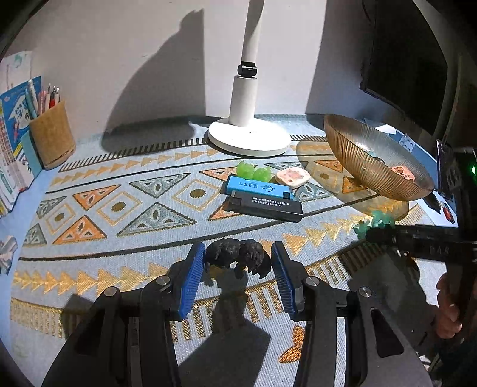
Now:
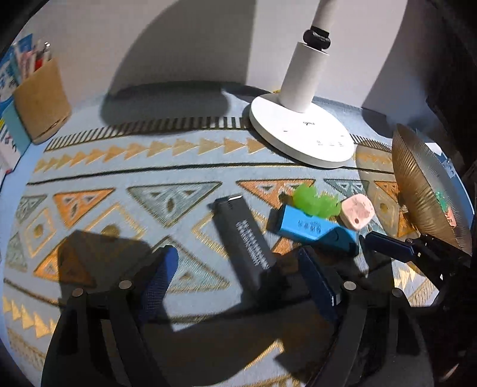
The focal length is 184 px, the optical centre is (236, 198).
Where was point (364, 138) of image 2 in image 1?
[307, 136]
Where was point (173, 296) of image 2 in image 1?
[160, 231]
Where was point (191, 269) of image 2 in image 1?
[172, 217]
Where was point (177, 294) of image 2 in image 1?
[162, 230]
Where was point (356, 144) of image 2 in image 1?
[299, 141]
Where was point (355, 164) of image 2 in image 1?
[295, 153]
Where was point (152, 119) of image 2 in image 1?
[141, 146]
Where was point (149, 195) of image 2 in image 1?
[144, 184]
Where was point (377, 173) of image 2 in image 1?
[317, 156]
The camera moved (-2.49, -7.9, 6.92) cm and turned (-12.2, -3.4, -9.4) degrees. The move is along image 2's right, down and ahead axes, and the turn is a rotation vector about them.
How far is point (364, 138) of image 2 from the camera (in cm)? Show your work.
In image 1: (307, 136)
Lens distortion: too large to triangulate
Depth ≈ 27.1 cm
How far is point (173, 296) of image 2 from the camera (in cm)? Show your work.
In image 1: (160, 231)
Lens distortion: too large to triangulate
Depth ≈ 10.4 cm
